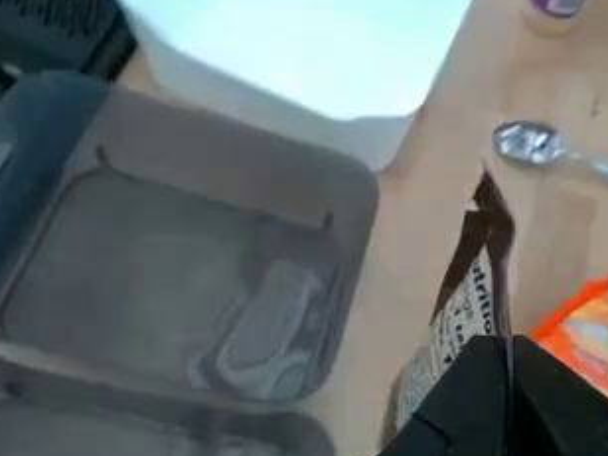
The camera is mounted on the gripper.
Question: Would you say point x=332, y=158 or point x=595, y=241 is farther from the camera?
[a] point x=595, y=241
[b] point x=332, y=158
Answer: a

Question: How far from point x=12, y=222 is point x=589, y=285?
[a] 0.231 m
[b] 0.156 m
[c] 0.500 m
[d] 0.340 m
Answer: d

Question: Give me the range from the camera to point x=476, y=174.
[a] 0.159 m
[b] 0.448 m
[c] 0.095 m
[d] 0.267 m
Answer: b

